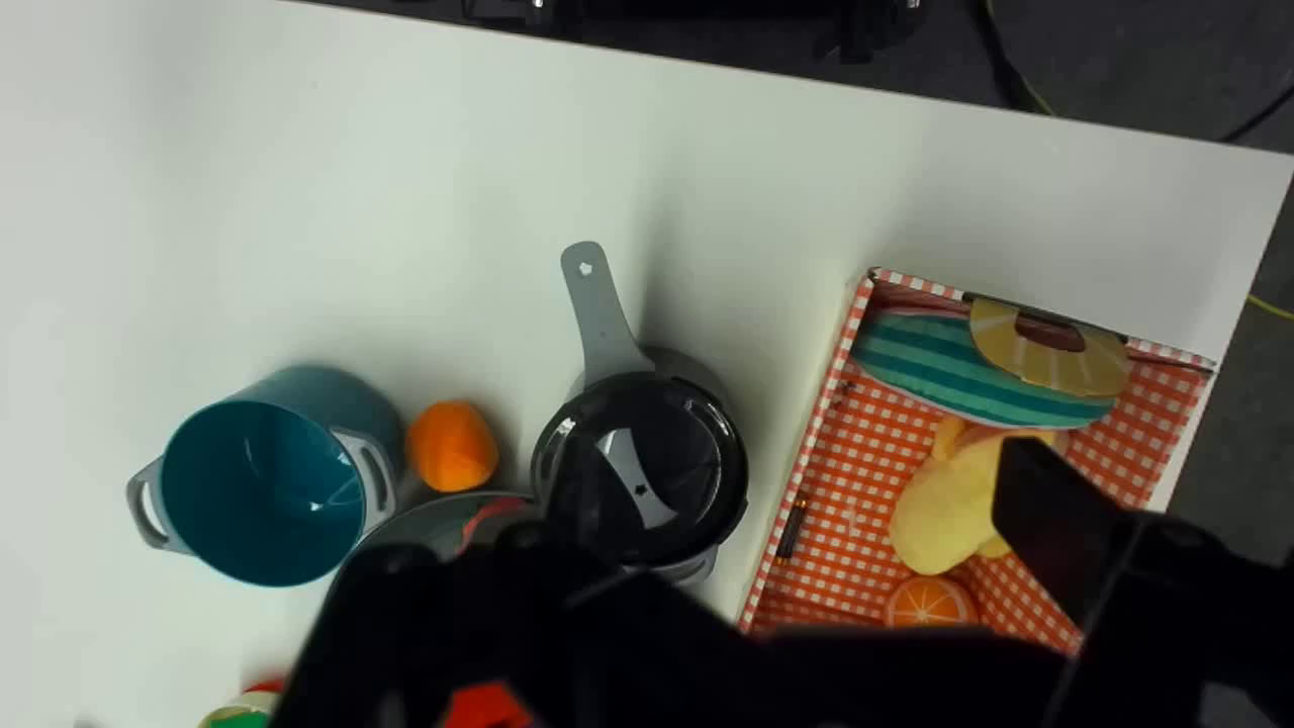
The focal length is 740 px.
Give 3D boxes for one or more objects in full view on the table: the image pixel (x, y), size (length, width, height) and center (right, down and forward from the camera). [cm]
1. orange toy fruit: [450, 446], [5.0, 4.8, 4.4], [-11.9, 4.8, 46.2] cm

